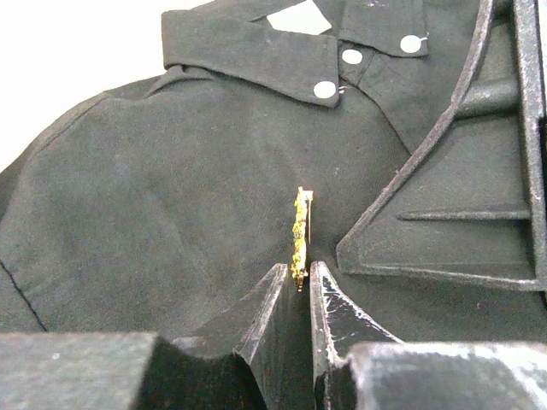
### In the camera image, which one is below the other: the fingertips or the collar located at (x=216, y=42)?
The fingertips

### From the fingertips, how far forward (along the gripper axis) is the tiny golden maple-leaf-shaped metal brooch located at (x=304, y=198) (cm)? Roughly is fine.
About 3 cm

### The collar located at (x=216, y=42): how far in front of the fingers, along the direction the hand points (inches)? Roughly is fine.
About 5 in

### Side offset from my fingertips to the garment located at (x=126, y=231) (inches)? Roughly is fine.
3 in to the left

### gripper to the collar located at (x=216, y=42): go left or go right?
Left

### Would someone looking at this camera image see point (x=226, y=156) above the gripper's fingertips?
Yes

